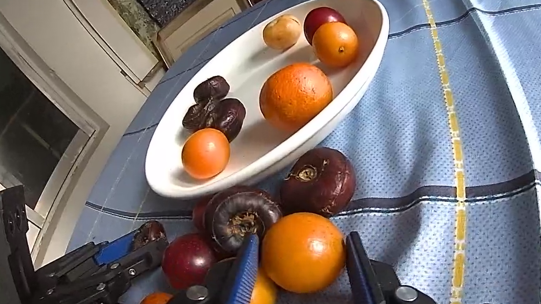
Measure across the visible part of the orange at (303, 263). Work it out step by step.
Actual size ~ 3.5 cm
Opposite edges: (303, 212), (303, 293)
Size in the image = 293 - 212 = 81 px
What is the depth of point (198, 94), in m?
0.285
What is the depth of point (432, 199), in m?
0.121
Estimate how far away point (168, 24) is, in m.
1.267
